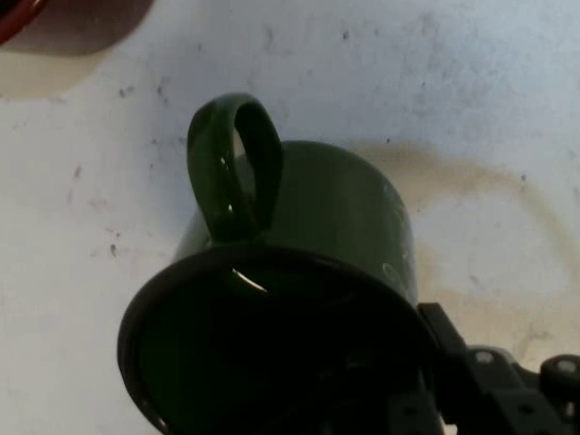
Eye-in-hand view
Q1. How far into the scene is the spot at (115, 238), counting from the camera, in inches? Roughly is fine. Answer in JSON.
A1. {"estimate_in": 11}

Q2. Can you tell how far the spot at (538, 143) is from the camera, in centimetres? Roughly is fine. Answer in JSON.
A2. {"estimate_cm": 25}

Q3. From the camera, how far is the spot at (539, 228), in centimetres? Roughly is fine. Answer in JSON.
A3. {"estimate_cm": 26}

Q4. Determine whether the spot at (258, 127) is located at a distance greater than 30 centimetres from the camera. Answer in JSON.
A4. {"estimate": false}

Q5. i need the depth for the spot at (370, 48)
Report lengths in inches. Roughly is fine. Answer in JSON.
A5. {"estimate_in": 10}

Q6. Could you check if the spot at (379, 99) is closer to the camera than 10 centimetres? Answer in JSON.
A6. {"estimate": false}

